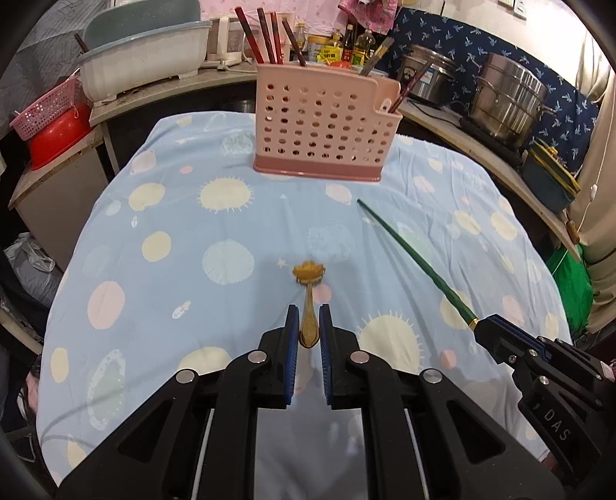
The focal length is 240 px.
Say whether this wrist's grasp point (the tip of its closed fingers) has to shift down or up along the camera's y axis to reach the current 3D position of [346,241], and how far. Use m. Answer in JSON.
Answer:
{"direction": "up", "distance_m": 0.044}

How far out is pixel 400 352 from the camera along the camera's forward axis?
174 millimetres

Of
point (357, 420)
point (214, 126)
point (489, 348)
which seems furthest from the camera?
point (214, 126)

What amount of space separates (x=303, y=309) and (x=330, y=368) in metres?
0.112

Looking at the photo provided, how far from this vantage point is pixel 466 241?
0.272m

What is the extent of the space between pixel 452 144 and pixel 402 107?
8.34 inches

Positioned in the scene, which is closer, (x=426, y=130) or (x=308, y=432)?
(x=308, y=432)

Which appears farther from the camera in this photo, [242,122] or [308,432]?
[242,122]

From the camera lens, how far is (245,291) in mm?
192

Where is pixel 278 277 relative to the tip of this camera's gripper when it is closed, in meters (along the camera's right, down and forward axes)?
(-0.026, -0.010, 0.075)

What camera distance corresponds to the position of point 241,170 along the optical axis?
0.299m

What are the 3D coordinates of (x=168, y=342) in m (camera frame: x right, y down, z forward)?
(-0.109, 0.072, 0.150)

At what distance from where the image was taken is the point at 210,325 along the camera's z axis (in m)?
0.168

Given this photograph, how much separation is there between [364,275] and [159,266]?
0.636ft

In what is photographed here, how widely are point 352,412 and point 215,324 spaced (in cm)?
12.3

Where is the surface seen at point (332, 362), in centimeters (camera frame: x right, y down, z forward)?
(0.9, 4.2, 8.1)

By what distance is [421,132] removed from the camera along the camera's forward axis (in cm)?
62.6

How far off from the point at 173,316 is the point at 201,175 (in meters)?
0.195

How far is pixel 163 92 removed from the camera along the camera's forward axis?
1.305 feet

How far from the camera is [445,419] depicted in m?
0.045

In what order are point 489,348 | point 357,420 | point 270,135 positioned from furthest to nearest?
point 270,135 > point 357,420 > point 489,348

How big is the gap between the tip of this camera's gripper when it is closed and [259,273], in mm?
88

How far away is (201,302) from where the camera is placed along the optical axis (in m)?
0.179

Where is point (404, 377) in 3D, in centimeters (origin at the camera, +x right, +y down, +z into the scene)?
(3.4, 4.6, 7.1)

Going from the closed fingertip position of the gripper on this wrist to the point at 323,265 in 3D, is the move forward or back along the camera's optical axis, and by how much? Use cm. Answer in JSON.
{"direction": "forward", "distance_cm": 8.3}

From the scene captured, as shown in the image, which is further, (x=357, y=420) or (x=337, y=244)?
(x=337, y=244)

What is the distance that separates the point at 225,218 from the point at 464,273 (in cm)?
28.1
